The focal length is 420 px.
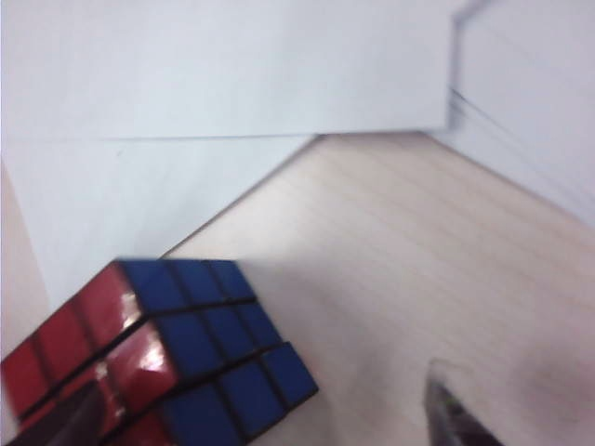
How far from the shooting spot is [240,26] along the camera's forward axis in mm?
163

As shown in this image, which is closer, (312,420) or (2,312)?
(312,420)

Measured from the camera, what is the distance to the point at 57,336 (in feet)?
0.38

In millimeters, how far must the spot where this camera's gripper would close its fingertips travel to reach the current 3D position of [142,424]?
30

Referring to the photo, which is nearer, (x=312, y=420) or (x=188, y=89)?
(x=312, y=420)

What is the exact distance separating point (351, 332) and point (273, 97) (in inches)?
3.48

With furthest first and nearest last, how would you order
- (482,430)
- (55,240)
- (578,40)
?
(55,240), (578,40), (482,430)

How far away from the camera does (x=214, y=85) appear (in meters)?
0.17

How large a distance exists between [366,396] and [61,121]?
0.19 metres

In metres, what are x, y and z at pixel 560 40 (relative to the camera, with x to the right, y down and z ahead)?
(0.071, -0.050, 0.116)

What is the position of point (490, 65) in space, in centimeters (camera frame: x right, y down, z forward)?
(5.5, -4.6, 12.4)

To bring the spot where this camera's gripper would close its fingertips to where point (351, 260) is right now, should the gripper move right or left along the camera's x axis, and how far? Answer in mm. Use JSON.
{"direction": "right", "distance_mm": 25}

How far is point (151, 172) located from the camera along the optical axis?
182 millimetres

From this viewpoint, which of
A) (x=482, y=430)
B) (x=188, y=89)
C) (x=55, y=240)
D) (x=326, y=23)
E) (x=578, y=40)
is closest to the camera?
(x=482, y=430)

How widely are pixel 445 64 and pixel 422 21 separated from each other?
0.02 m

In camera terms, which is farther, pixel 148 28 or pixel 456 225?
pixel 148 28

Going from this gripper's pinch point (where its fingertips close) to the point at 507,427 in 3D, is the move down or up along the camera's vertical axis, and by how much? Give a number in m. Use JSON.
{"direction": "down", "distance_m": 0.022}

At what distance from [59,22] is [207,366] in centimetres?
19.5

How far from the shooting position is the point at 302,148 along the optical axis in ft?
0.49

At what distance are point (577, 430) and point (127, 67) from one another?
21.1cm

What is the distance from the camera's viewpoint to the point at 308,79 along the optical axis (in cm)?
15.0

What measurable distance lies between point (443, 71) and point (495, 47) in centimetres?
1.5

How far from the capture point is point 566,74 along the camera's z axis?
11.6 centimetres

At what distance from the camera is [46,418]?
8.1 cm

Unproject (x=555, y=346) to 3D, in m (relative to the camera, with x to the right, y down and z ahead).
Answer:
(0.070, 0.034, 0.117)

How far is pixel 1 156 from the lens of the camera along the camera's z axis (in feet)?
0.75

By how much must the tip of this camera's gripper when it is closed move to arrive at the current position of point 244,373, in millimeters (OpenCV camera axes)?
(-8, 7, 27)
